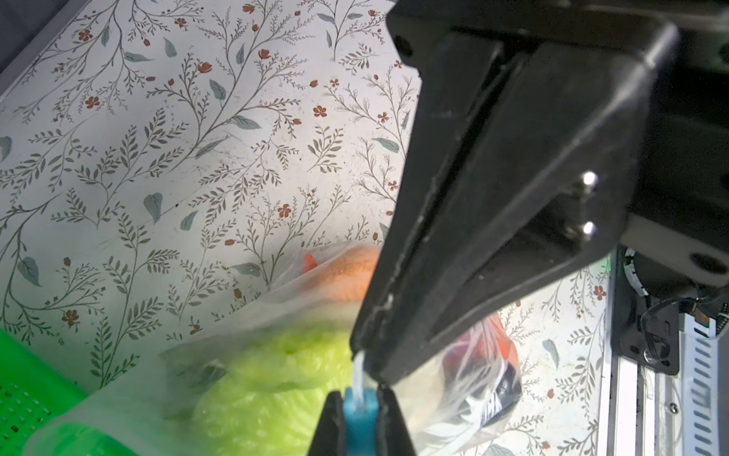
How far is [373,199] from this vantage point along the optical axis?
41.6cm

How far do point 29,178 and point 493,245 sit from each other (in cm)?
46.9

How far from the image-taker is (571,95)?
6.8 centimetres

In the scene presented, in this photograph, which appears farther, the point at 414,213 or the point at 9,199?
the point at 9,199

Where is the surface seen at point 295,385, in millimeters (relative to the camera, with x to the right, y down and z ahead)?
(-35, 73, 186)

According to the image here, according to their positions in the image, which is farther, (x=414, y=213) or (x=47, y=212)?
(x=47, y=212)

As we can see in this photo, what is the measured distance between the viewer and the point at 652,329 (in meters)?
0.412

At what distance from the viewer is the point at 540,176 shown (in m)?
0.070

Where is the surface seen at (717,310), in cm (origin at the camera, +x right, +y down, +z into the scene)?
(41.5, 8.9, 44.3)

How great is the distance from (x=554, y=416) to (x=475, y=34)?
398 millimetres

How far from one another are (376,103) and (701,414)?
47.6cm

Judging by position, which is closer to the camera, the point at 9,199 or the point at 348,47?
the point at 9,199

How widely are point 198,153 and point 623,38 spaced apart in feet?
1.346

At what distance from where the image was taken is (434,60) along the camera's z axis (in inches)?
3.56

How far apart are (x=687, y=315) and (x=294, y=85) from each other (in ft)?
1.745

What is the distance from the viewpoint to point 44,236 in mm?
349

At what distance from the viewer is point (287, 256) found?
1.251ft

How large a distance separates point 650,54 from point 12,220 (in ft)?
1.603

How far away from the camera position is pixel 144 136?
39.5 cm

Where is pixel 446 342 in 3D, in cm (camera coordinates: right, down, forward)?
(2.2, 2.9, 10.3)

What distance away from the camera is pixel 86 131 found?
38.6cm

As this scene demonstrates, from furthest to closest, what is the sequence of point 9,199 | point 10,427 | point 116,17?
point 116,17 > point 9,199 > point 10,427

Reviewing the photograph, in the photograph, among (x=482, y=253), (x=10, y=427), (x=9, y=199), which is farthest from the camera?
(x=9, y=199)
